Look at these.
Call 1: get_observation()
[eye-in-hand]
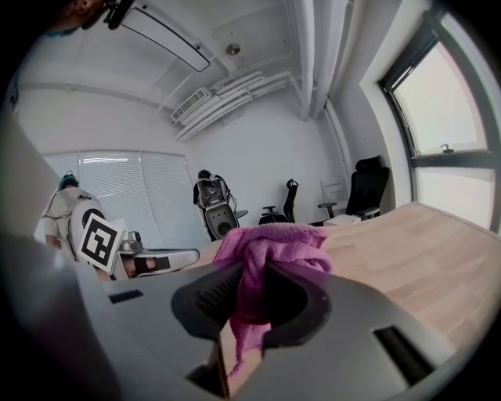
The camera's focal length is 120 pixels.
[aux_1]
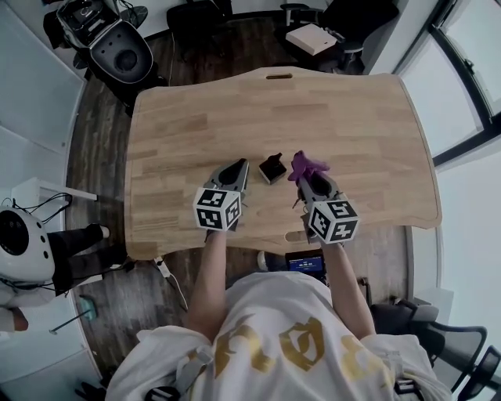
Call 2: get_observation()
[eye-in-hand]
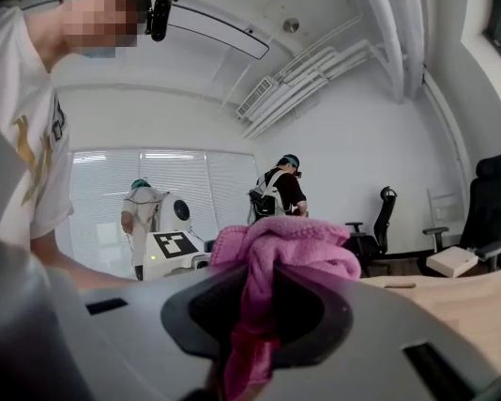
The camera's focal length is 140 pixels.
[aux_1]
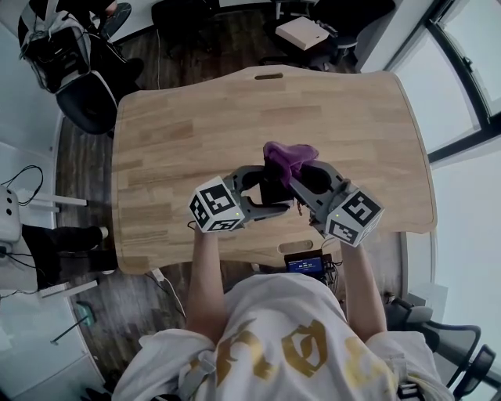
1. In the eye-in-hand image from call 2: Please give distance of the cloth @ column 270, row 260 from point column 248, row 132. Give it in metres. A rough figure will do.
About 3.0 m apart.
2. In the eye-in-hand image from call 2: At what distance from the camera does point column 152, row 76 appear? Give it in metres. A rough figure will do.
Depth: 1.5 m.
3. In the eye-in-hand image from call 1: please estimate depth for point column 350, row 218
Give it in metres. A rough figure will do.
It's 1.0 m away.
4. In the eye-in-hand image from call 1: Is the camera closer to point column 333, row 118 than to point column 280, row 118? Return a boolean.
True
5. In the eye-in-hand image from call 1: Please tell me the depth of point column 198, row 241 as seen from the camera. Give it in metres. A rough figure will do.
Roughly 2.4 m from the viewpoint.
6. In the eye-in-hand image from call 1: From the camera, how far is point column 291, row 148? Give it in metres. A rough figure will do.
1.9 m from the camera.
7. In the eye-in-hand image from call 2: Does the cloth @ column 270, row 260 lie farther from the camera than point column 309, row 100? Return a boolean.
False
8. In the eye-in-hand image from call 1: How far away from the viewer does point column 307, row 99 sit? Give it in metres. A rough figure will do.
Around 1.2 m.
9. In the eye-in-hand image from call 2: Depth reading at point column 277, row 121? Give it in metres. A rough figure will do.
The camera is 2.6 m from point column 277, row 121.
